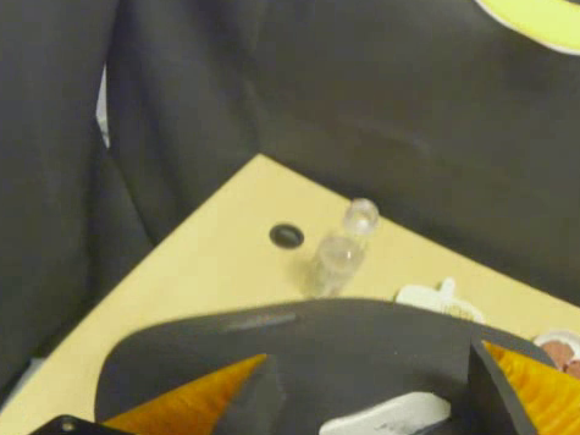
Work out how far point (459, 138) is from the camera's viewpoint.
about 23.0 inches
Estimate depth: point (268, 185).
about 30.0 inches
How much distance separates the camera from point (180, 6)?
about 23.3 inches
